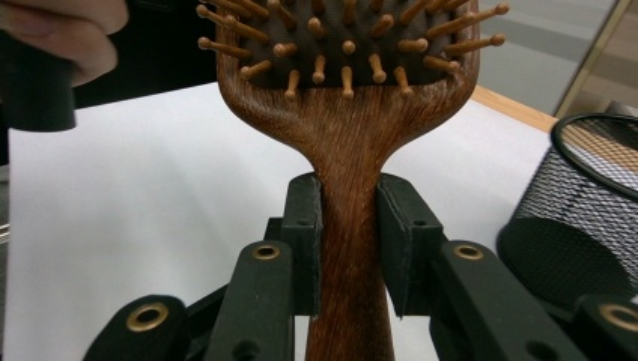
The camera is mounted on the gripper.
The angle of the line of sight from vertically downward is 50°.
